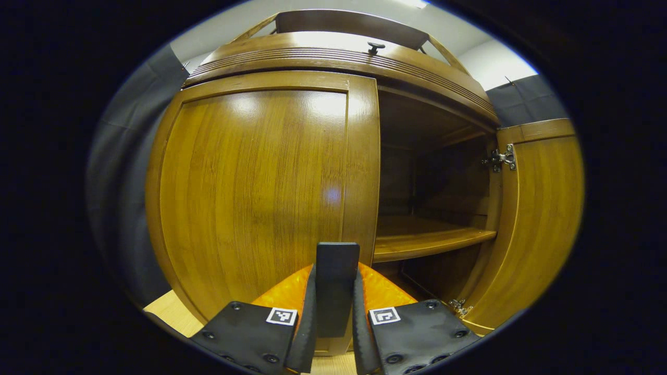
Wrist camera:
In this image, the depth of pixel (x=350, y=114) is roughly 156 millimeters.
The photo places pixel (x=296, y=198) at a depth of 151 millimeters.
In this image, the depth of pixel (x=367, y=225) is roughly 160 millimeters.
